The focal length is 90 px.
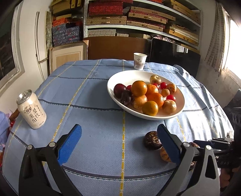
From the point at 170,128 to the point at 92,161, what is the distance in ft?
0.64

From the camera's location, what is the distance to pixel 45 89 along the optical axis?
0.28 meters

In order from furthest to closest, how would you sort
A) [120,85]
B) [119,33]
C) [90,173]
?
[119,33], [120,85], [90,173]

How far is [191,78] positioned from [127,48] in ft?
3.06

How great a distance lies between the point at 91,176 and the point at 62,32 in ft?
5.48

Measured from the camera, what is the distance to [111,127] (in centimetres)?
20.3

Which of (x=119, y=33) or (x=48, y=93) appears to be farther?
(x=119, y=33)

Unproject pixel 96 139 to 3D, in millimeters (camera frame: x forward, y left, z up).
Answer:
(175, 48, -84)

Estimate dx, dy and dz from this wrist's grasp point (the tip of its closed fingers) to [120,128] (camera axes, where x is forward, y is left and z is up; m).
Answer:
(0.071, -0.003, -0.031)

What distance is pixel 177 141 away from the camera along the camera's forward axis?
0.07 metres

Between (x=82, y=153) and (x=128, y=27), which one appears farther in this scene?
(x=128, y=27)

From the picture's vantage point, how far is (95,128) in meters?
0.20

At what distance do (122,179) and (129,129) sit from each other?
0.367 feet

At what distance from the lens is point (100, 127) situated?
0.658 feet

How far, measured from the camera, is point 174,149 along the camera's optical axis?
63mm

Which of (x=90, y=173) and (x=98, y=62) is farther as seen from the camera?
(x=98, y=62)

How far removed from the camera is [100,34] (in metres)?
1.04

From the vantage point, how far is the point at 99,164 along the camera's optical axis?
0.14m

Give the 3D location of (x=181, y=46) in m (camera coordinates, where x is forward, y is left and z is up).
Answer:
(0.976, -0.924, 0.790)

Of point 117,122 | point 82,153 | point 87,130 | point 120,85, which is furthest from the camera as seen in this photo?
point 120,85

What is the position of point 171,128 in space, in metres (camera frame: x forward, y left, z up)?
(0.201, -0.132, -0.075)

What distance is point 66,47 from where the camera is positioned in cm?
101.4

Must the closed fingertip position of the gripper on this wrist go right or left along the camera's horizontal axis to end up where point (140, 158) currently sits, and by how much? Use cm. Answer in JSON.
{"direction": "right", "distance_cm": 4.1}

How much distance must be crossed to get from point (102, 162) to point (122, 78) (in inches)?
11.01

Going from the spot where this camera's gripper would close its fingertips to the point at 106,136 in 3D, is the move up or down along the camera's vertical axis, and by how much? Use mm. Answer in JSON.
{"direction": "down", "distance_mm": 43}

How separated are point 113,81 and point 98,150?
0.698ft

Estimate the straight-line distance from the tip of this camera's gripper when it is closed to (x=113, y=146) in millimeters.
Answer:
70
